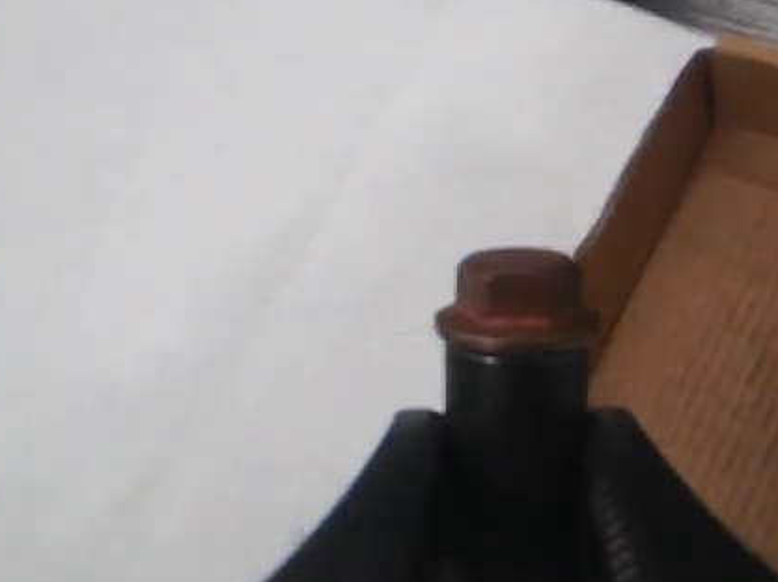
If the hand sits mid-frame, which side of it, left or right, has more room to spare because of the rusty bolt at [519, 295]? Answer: left
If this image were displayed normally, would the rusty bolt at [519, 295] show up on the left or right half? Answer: right
